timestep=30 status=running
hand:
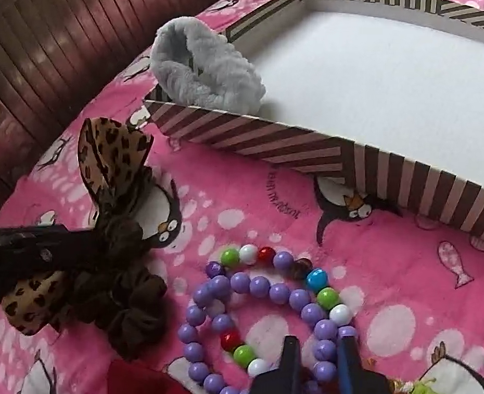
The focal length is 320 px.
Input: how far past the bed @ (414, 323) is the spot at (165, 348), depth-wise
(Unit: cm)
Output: 3.0 cm.
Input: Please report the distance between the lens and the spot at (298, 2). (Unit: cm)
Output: 30.0 cm.
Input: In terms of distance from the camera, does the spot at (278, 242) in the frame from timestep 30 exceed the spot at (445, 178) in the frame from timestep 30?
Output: Yes.
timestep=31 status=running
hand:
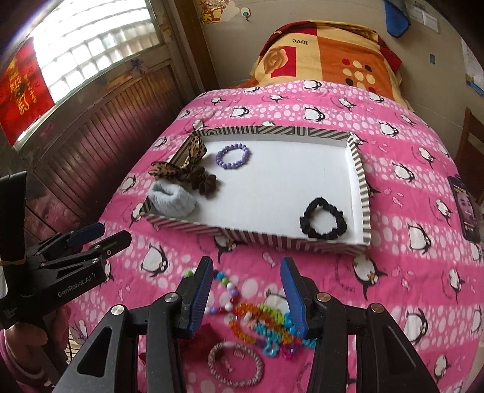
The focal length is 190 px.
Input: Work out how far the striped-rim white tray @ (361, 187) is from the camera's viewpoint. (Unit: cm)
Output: 22.3 cm.
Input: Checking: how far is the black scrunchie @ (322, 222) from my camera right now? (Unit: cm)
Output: 23.5 cm.
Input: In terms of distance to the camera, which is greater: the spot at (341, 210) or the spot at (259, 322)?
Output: The spot at (341, 210).
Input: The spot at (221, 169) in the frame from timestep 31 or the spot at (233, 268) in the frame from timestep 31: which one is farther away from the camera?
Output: The spot at (221, 169) in the frame from timestep 31.
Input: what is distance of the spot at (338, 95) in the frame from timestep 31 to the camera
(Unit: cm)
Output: 38.4 cm.
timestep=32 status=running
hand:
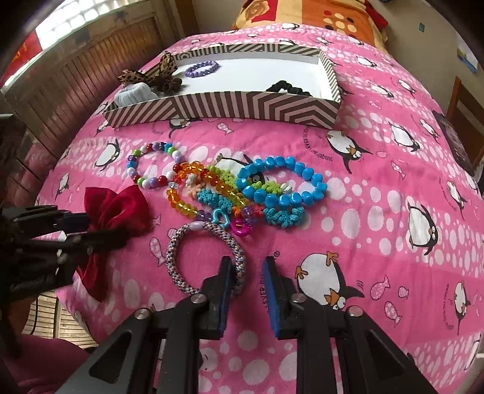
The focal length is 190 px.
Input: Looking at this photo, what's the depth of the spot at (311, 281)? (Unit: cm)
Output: 11.5 cm.
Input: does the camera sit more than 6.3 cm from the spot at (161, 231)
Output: Yes.
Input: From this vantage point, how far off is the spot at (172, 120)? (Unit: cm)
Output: 20.7 cm.
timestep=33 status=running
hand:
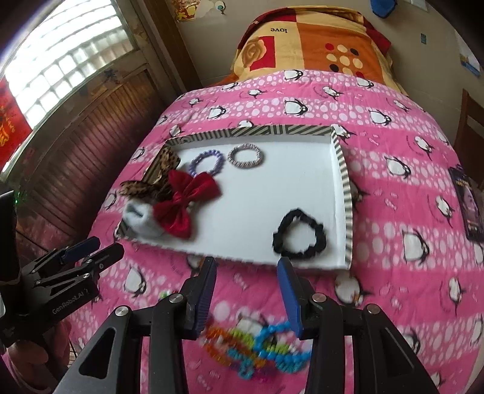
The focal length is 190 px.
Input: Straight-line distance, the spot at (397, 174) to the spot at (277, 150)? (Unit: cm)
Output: 21.4 cm.
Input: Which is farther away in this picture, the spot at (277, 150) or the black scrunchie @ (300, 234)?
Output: The spot at (277, 150).
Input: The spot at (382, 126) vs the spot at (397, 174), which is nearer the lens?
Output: The spot at (397, 174).
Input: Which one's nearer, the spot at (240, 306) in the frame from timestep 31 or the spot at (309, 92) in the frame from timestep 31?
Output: The spot at (240, 306) in the frame from timestep 31.
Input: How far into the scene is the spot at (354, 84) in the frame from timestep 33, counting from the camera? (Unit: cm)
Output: 32.0 cm.
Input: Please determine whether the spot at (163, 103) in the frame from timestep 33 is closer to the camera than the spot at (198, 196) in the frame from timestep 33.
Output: No.
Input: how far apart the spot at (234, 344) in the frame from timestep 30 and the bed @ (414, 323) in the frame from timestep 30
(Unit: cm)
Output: 7.8 cm.
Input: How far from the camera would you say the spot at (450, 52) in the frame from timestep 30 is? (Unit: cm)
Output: 21.3 cm.
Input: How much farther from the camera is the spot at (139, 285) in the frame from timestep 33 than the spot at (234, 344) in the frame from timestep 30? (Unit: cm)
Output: 10.8 cm.
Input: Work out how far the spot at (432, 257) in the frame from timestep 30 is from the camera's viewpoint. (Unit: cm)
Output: 12.4 cm.
